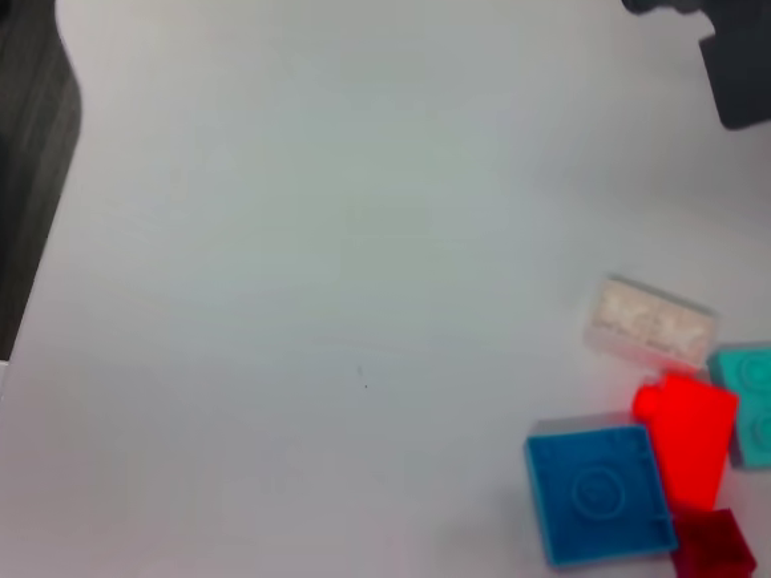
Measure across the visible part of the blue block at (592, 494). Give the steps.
Real size ≈ 3.2 cm
Endpoints: (535, 504), (661, 483)
Size in the image = √((661 − 535)² + (504 − 483)²) = 128 px
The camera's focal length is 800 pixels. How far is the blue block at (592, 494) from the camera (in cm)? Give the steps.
Distance = focal length × real size / size in the image = 800 × 3.2 / 128 = 20.0 cm
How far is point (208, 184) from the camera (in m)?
0.25
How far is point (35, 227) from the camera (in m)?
1.02
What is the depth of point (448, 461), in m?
0.22
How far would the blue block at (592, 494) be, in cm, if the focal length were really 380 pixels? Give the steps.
Distance = focal length × real size / size in the image = 380 × 3.2 / 128 = 9.5 cm
